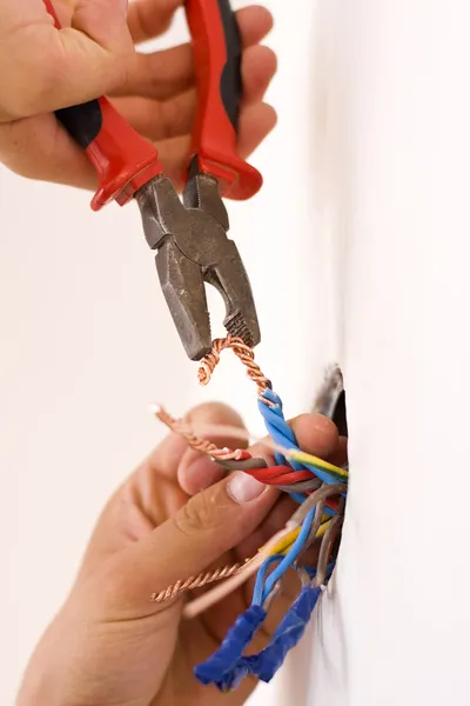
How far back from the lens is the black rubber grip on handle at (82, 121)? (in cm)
Maybe 41.0 centimeters.
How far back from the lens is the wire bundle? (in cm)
Maybe 37.6 centimeters.
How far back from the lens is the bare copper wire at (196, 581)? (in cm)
Maybe 39.2 centimeters.
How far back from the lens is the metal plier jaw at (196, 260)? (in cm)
Maybe 38.7 centimeters.
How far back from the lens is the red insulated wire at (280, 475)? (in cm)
Maybe 37.6 centimeters.
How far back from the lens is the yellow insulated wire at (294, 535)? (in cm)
Maybe 37.5 centimeters.
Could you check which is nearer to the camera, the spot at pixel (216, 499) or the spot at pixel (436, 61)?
The spot at pixel (436, 61).
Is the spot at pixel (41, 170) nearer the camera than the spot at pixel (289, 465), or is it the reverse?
It looks like the spot at pixel (289, 465) is nearer.
